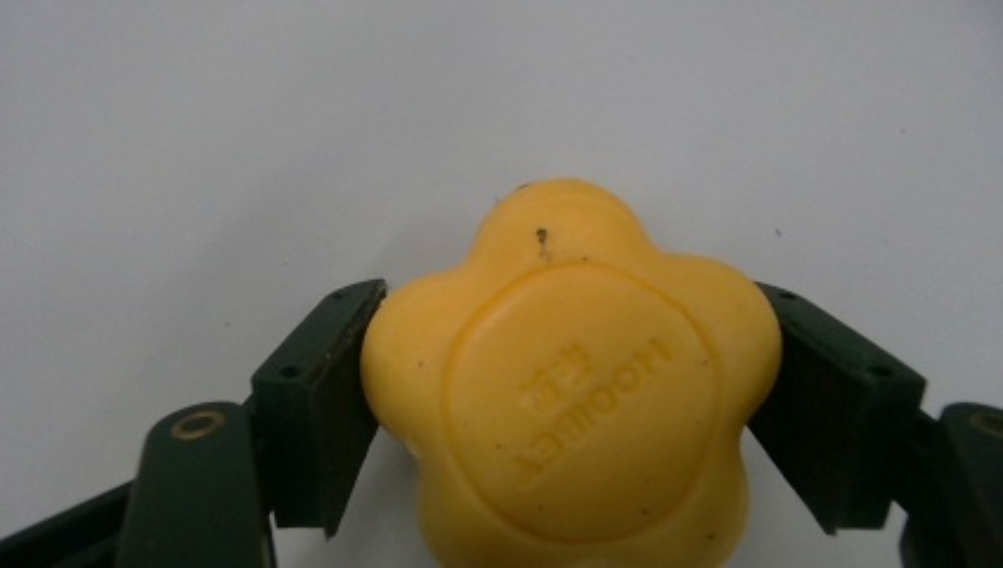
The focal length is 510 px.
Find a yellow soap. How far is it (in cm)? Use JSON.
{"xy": [573, 360], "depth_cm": 6.5}
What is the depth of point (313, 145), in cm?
12.9
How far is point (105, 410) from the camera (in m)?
0.111
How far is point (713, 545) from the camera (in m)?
0.069
